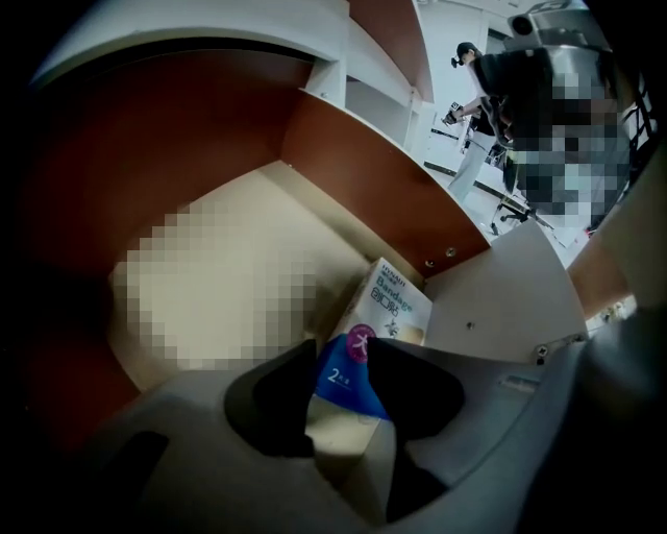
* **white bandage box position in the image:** (395, 305)
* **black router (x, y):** not visible
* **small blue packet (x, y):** (343, 383)
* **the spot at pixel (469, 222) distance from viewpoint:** 13 cm
